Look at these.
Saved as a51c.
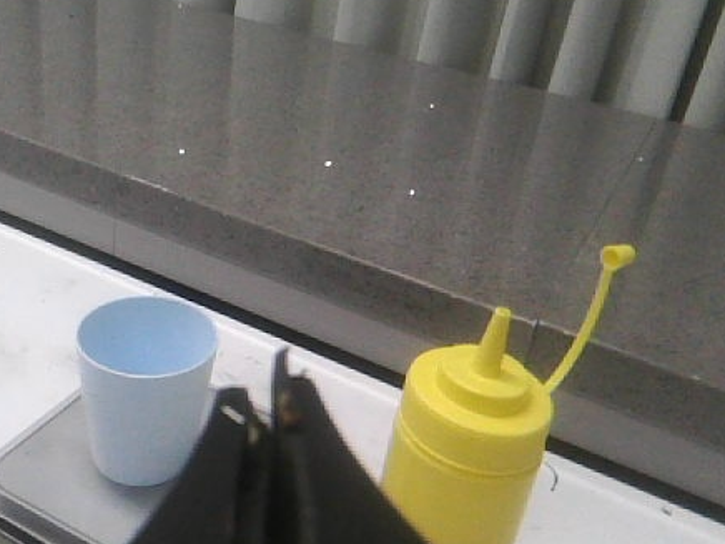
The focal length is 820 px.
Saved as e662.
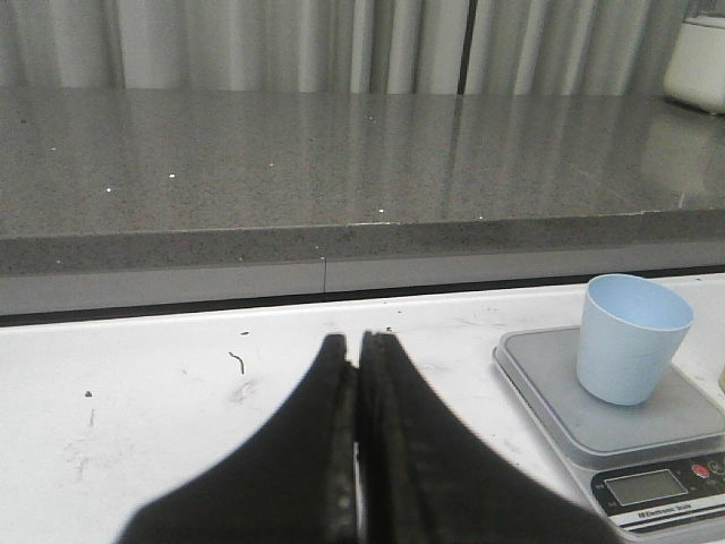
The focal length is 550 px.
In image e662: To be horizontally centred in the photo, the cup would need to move left.
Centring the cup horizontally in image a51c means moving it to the right.
